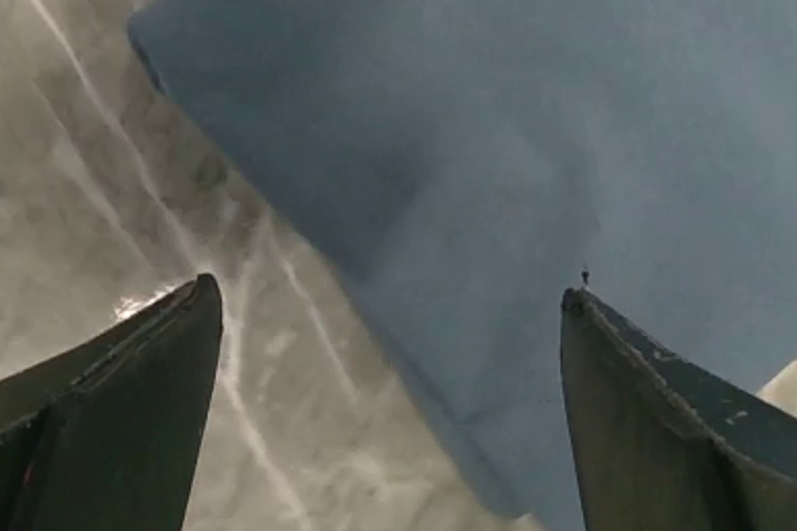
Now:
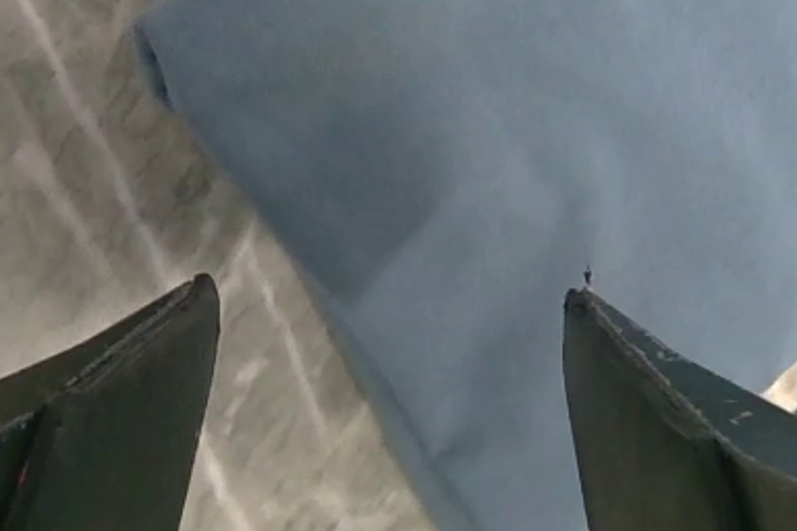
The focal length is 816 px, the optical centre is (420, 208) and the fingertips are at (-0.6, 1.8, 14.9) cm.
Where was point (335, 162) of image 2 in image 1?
[325, 139]
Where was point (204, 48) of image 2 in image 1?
[190, 44]
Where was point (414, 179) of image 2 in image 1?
[408, 156]
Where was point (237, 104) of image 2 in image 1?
[228, 96]
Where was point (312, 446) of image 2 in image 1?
[345, 415]
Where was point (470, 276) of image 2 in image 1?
[476, 250]
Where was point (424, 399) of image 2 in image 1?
[447, 370]
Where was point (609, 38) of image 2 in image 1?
[589, 5]
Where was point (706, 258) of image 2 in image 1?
[718, 216]
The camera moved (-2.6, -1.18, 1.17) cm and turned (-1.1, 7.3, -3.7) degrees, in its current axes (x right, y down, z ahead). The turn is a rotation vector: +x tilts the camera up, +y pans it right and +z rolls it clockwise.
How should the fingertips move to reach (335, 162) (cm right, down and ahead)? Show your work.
Same point in image 1: (325, 139)
Lens distortion: small
With the camera's turn undone = (325, 139) rotated by (1.1, -7.3, 3.7) degrees = (223, 112)
Shift in x = 223 - 335 = -112 px
Pixels from centre = 223 - 420 = -197 px
Depth = (focal length · move right - pixels from centre · move ahead) / shift = (816 · (-2.6) - (-197) · 1.17) / (-112) = (-2121.6 - (-230.49)) / (-112) = -1891.11 / (-112) = 16.9 cm
Right of the camera = (x - centre x) · depth / focal length = (335 - 420) · 16.9 / 816 = -1.8 cm
Down from the camera = (y - centre y) · depth / focal length = (162 - 208) · 16.9 / 816 = -1.0 cm
Offset = (right, down, depth) - fingertips = (-1.8, -1.0, 16.9) - (-0.6, 1.8, 14.9) = (-1.2, -2.8, 2.0) cm
Is that point where the fingertips would close? no
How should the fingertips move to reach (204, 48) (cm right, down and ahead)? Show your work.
Same point in image 1: (190, 44)
Lens distortion: small
With the camera's turn undone = (190, 44) rotated by (1.1, -7.3, 3.7) degrees = (84, 1)
Shift in x = 84 - 204 = -120 px
Pixels from centre = 84 - 420 = -336 px
Depth = (focal length · move right - pixels from centre · move ahead) / shift = (816 · (-2.6) - (-336) · 1.17) / (-120) = (-2121.6 - (-393.12)) / (-120) = -1728.48 / (-120) = 14.4 cm
Right of the camera = (x - centre x) · depth / focal length = (204 - 420) · 14.4 / 816 = -3.8 cm
Down from the camera = (y - centre y) · depth / focal length = (48 - 208) · 14.4 / 816 = -2.8 cm
Offset = (right, down, depth) - fingertips = (-3.8, -2.8, 14.4) - (-0.6, 1.8, 14.9) = (-3.2, -4.6, -0.5) cm
Is that point where the fingertips would close? no
